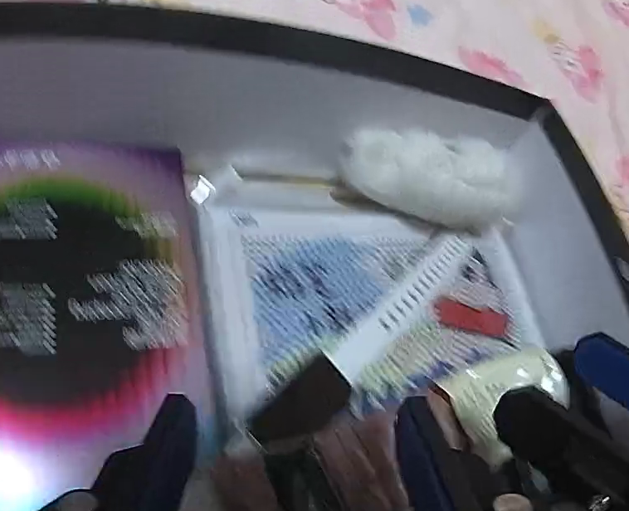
Q1. Which is closest to the camera between the surface at 221,471 and the surface at 293,250?
(A) the surface at 293,250
(B) the surface at 221,471
A1. B

Q2. Give an estimate of the distance between the surface at 221,471 and the surface at 350,503.
(A) 8.2 cm
(B) 4.4 cm
(C) 2.3 cm
(D) 15.4 cm
A2. B

Q3. Ranking the surface at 253,358 and the surface at 350,503 by distance from the camera, which comes out farther?
(A) the surface at 253,358
(B) the surface at 350,503
A3. A

Q4. which of the surface at 43,125 and the surface at 418,146 does the camera see from farther away
(A) the surface at 43,125
(B) the surface at 418,146
A4. B

